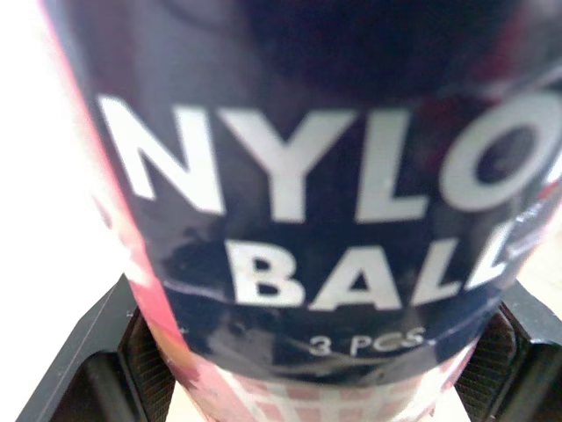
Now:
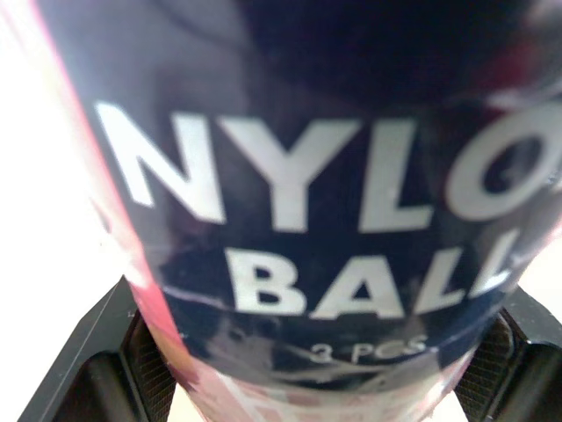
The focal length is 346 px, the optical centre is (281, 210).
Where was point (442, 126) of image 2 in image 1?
moved
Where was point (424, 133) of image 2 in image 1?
moved
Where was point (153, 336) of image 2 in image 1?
on the gripper
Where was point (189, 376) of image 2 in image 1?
on the gripper
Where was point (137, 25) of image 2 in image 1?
out of view
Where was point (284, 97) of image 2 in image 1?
moved
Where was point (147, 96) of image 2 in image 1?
moved
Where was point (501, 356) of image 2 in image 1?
on the gripper
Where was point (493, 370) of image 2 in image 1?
on the gripper
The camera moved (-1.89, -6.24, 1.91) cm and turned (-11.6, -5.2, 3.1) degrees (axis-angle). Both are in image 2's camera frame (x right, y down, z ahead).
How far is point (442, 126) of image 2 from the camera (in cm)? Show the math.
Same point in image 1: it moved, so can't triangulate
Depth ≈ 3.4 cm
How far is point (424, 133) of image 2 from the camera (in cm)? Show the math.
Same point in image 1: it moved, so can't triangulate
Depth ≈ 3.4 cm
